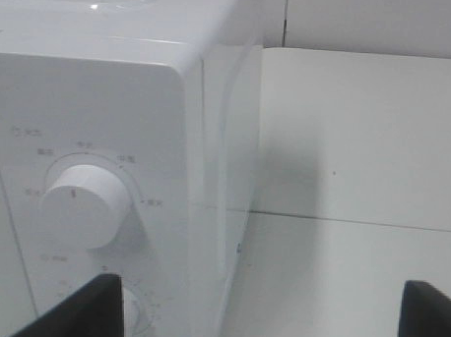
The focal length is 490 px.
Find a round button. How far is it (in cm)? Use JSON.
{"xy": [85, 206], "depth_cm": 22.6}
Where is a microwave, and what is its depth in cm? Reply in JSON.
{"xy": [104, 81], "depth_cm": 21.1}
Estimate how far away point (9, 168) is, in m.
0.238
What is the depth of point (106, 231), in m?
0.231
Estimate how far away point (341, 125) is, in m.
0.728
